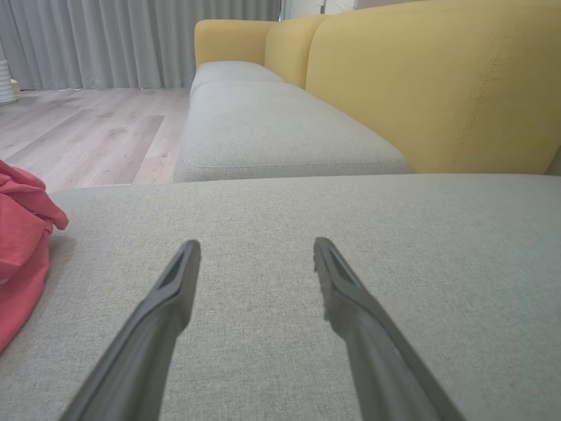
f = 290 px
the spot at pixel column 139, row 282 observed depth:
24.7cm.
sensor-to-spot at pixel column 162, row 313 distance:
7.1cm.
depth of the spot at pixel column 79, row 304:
22.2cm.
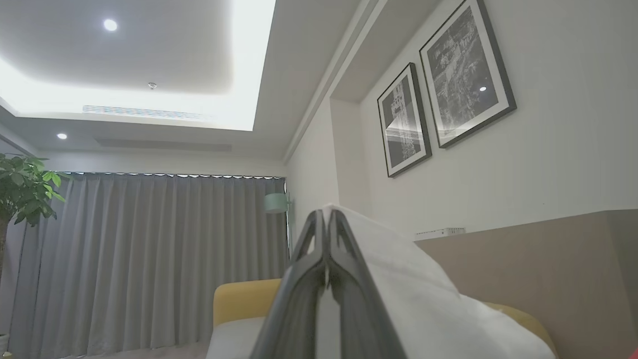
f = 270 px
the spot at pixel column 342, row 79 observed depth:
215.5cm.
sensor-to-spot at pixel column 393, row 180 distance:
189.4cm.
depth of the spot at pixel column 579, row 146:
85.1cm.
